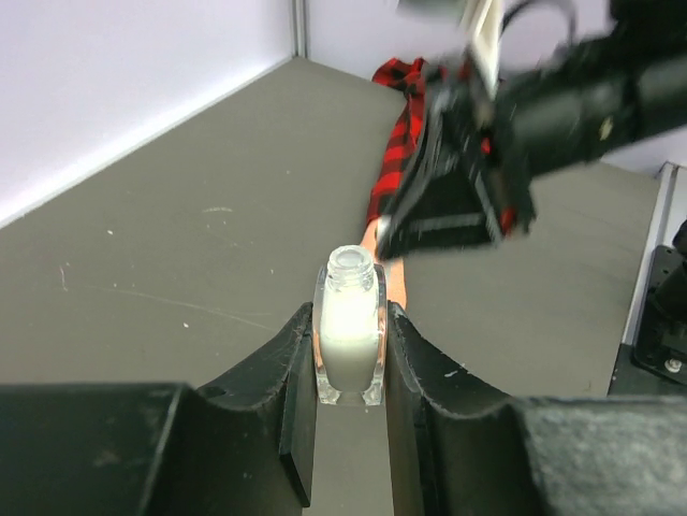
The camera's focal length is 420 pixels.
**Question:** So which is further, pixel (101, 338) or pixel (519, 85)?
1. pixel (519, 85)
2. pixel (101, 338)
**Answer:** 2

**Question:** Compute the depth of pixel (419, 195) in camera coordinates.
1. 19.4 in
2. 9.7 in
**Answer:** 2

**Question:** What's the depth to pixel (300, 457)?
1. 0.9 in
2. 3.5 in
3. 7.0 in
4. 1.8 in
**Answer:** 2

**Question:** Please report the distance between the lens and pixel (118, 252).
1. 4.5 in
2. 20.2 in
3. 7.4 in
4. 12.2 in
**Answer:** 2

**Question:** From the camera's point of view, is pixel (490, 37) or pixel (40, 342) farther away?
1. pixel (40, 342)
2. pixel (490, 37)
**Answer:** 1

